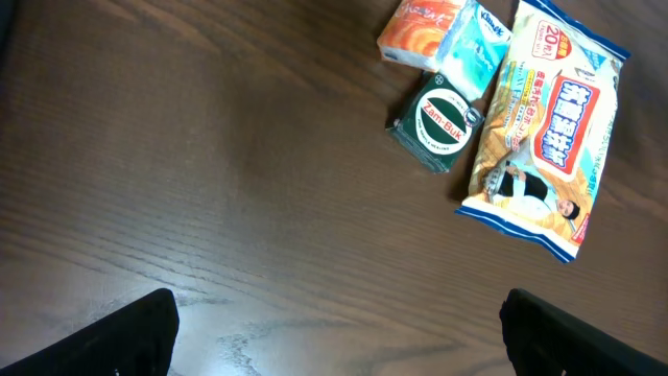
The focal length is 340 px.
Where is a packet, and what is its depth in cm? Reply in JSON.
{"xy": [534, 186], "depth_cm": 28.7}
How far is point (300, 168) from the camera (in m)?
0.279
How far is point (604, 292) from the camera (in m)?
0.372
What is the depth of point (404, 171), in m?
0.304
